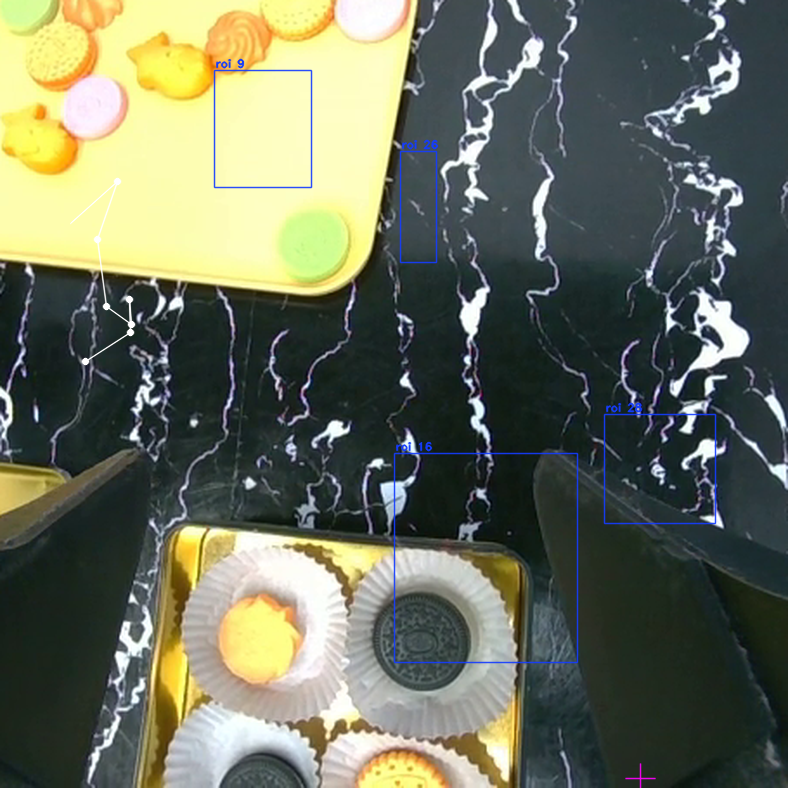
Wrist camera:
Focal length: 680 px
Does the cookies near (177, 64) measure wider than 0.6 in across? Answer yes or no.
Yes
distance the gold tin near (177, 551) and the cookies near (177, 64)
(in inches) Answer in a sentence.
The distance of the gold tin near (177, 551) from the cookies near (177, 64) is about 11.6 in.
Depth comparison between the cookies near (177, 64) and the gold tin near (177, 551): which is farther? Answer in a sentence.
Checking the cookies near (177, 64) against the gold tin near (177, 551), the farther from the camera turns out to be the cookies.
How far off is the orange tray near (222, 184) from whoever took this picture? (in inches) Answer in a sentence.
The orange tray near (222, 184) lies at roughly 16.4 in from the camera.
